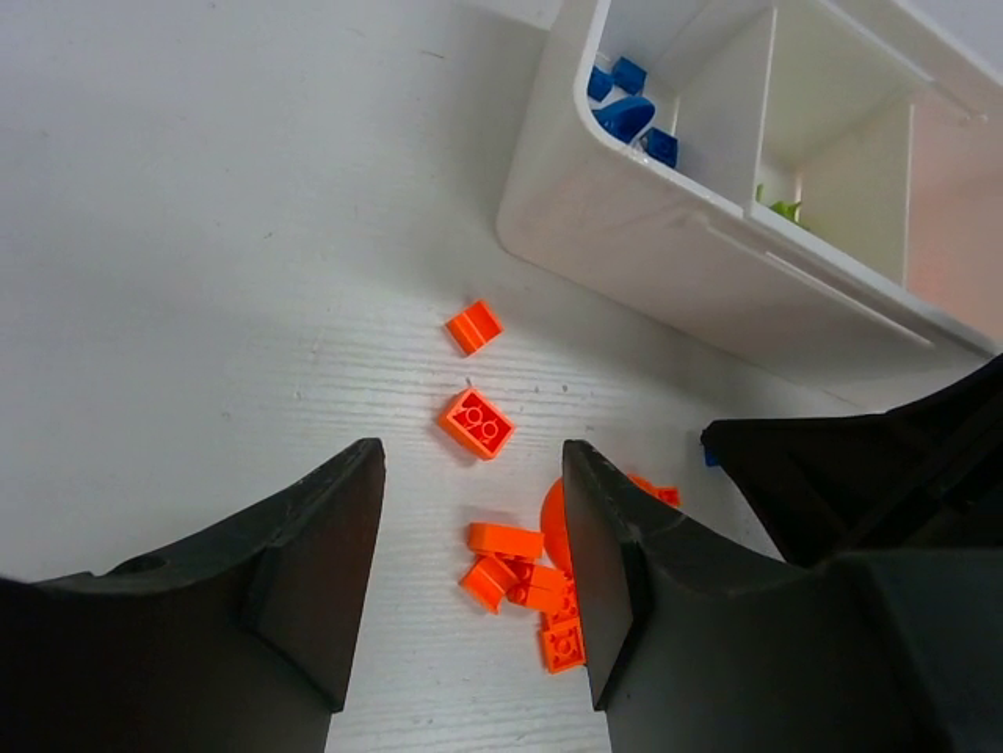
Please, the length of one of the legos? No need to be exact.
=> 27 millimetres
Would a ruler show one of the legos as wider than 29 millimetres? Yes or no?
=> no
